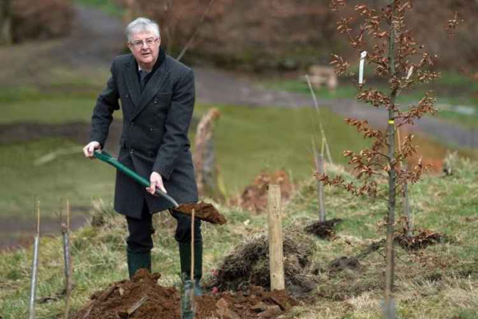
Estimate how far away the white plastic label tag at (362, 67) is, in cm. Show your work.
Opposite edges: (363, 50), (360, 84)
Physical span ≈ 19.9 cm
Span in the image = √((363 - 360)² + (84 - 50)²) = 34 px
Focal length ≈ 1990 px
Depth = focal length × physical span / span in the image = 1990 × 19.9 / 34 = 1164.7 cm
